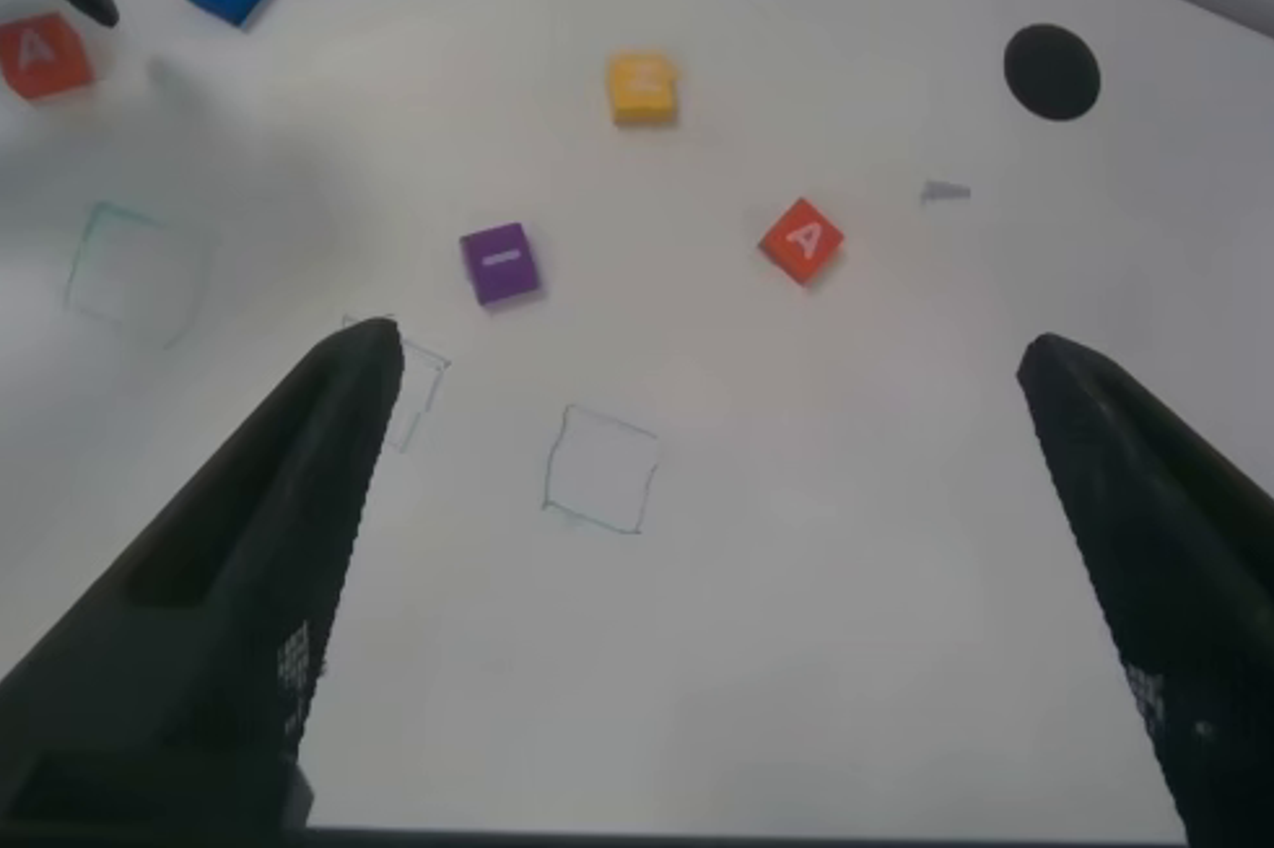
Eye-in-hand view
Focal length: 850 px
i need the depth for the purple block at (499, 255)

0.390 m

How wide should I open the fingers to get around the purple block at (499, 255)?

0.029 m

